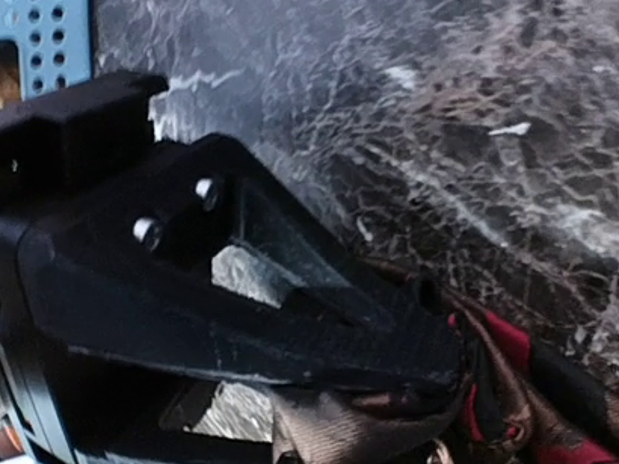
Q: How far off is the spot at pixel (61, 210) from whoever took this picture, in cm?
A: About 8.7 centimetres
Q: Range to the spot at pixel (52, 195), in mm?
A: About 95 millimetres
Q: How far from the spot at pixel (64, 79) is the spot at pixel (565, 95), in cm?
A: About 30.2 centimetres
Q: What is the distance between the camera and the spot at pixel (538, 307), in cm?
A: About 9.4 centimetres
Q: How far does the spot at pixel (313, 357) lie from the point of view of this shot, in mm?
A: About 86 millimetres
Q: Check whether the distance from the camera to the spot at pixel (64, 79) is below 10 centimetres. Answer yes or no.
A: No
